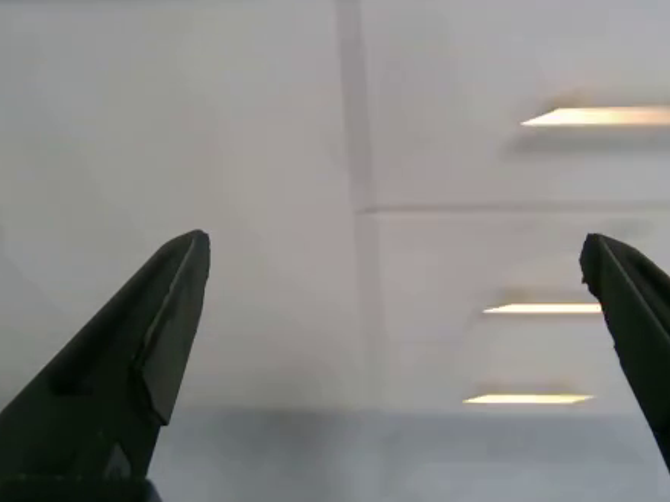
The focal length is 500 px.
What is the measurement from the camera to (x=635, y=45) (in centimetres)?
33.4

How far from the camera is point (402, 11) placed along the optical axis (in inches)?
12.88

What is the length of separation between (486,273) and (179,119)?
32.8 cm

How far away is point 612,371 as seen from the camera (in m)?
0.65

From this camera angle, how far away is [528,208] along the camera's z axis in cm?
44.7

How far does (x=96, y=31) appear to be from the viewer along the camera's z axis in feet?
1.14

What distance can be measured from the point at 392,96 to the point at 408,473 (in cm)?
63.3

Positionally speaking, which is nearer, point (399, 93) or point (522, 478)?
point (399, 93)

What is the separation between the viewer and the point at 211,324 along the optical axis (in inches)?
23.79

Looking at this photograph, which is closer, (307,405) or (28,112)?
(28,112)

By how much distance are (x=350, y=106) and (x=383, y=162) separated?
0.197 ft

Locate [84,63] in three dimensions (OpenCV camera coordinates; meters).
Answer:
(-0.177, -0.133, 0.364)

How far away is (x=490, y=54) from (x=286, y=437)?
704mm

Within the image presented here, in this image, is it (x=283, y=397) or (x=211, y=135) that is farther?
(x=283, y=397)

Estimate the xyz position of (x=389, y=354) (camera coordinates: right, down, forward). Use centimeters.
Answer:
(7.1, 13.4, 63.7)

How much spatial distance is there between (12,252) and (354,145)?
1.223 ft

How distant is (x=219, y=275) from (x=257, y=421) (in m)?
0.43

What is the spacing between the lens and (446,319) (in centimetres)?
57.4

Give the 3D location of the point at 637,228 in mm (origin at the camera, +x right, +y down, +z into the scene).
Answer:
(287, -22, 456)

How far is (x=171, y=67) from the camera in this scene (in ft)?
1.19

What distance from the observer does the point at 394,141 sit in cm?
40.3
